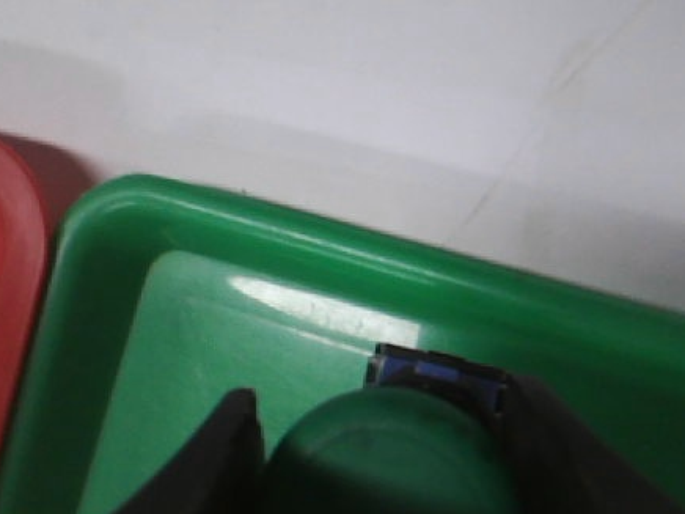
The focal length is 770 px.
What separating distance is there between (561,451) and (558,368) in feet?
0.45

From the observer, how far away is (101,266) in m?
0.23

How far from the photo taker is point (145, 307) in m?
0.25

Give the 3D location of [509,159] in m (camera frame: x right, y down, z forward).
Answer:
(0.050, -0.029, 0.227)

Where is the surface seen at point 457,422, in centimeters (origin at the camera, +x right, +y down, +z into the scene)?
(1.6, 2.3, 11.0)

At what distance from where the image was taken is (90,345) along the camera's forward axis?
0.24 metres

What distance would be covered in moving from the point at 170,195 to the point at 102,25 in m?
0.07

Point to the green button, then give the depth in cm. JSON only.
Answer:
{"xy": [388, 510], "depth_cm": 10.3}

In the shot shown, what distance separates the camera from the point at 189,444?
9.8cm

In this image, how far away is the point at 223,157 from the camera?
24.7cm

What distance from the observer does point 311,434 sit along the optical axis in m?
0.11

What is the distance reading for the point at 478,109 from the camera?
23.0 cm

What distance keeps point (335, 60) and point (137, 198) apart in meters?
0.07

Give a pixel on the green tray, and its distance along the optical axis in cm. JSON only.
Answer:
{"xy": [332, 252], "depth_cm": 21.1}

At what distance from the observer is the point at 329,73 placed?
24.0cm

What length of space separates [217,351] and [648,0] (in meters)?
0.17

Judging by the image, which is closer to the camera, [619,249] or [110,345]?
[619,249]

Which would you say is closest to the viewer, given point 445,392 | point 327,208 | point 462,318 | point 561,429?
point 561,429

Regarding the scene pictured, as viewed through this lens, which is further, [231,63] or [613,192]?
[231,63]
